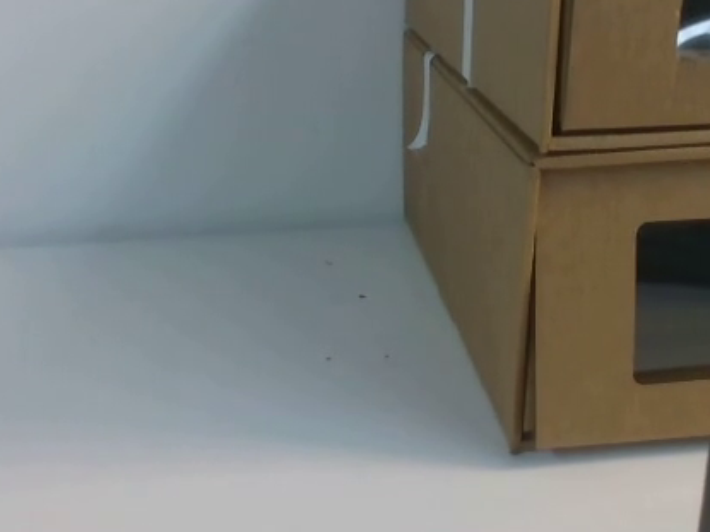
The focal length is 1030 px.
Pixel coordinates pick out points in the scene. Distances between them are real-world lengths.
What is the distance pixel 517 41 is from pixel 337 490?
8.32 inches

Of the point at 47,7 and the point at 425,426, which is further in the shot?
the point at 47,7

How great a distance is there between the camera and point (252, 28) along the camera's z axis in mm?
716

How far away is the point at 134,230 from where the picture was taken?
75.8 cm

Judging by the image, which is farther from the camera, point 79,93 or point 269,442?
point 79,93

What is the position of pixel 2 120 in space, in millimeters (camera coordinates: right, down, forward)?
(-238, -98, 718)

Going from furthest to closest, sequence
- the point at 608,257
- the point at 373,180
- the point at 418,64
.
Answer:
the point at 373,180
the point at 418,64
the point at 608,257

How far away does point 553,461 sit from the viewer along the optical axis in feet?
1.557

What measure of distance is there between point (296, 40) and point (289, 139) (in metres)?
0.070

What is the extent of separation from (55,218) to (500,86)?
389 millimetres

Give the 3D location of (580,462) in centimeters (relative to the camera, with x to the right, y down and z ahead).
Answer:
(10.4, 9.1, 47.3)

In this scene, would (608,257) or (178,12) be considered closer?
(608,257)

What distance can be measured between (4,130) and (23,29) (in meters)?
0.070

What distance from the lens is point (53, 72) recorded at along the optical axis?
71.0 cm

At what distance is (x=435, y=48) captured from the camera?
2.052ft

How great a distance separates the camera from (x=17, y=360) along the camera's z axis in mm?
580

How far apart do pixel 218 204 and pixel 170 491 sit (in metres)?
0.334

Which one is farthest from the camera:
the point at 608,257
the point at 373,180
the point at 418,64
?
the point at 373,180

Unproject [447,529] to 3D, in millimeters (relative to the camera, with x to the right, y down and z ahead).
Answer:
(38, 110, 428)

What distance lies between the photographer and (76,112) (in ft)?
2.368

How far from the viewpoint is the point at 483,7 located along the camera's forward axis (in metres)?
0.507

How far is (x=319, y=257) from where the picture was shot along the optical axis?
719 millimetres

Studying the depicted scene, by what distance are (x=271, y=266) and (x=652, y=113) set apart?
0.343 meters
